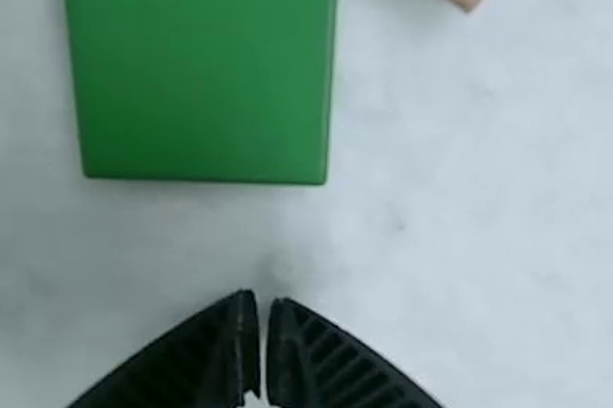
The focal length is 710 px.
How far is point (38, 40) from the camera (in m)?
0.105
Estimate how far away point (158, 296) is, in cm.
12.0
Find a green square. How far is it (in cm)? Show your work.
Pixel: (201, 15)
Edge pixels: (71, 44), (331, 52)
Apparent size = sqrt((331 - 71)**2 + (52 - 44)**2) = 260 px
True size ~ 3.6 cm
Distance = focal length * true size / apparent size = 710 * 3.6 / 260 = 9.8 cm
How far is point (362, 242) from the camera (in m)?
0.114
